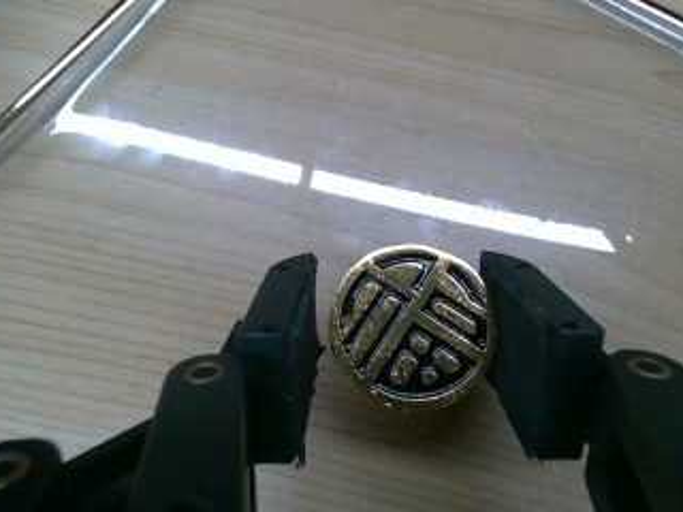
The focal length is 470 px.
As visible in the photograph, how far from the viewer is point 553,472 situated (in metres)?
0.11

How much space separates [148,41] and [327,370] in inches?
4.52

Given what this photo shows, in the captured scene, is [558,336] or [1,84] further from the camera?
[1,84]

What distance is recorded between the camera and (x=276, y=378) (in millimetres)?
70

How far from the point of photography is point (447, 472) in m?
0.11

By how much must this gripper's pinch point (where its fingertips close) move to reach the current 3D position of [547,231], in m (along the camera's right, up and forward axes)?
(0.043, 0.013, 0.012)

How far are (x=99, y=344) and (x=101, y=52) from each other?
90mm

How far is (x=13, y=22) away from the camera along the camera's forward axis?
0.490 feet

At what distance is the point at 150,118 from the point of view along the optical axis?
13.8cm

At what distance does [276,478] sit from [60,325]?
0.223 ft

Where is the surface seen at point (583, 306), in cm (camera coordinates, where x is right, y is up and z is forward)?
(6.3, -1.3, 11.7)

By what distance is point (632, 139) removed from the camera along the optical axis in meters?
0.13

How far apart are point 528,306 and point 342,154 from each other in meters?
0.07

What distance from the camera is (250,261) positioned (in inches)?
4.91

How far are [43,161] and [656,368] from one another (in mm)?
155

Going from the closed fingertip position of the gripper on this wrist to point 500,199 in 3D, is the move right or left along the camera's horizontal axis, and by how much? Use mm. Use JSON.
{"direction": "right", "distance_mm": 31}

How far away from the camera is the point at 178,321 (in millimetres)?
121

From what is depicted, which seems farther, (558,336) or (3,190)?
(3,190)

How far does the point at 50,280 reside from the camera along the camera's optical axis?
0.12 m

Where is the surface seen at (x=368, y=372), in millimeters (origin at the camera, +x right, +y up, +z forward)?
(5, -21, 82)

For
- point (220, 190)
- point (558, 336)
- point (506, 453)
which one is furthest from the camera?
point (220, 190)

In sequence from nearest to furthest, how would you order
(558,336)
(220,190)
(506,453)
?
(558,336) < (506,453) < (220,190)

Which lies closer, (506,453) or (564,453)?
(564,453)

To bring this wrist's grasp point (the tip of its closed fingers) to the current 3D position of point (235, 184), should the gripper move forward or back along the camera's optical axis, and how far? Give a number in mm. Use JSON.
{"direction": "forward", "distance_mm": 19}

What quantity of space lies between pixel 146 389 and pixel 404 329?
7.1cm

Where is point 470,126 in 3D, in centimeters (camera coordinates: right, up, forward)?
(3.8, 3.7, 13.3)

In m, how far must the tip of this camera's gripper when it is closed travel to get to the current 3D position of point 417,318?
0.03
